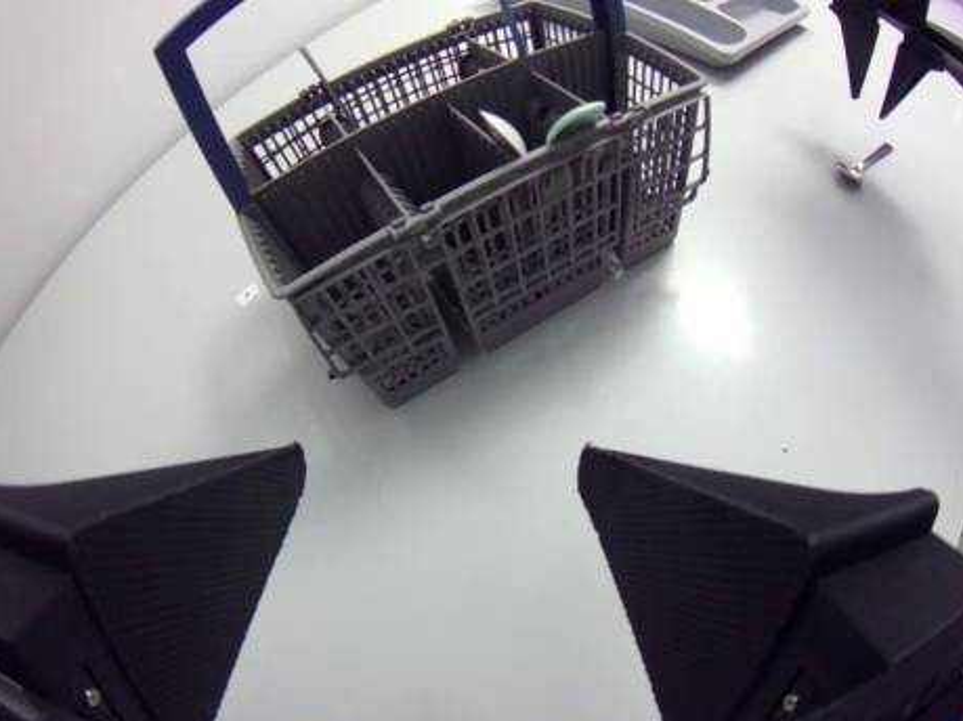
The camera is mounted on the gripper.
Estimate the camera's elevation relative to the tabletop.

about 234mm

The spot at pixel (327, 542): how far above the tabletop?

about 0mm

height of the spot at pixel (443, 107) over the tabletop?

about 110mm

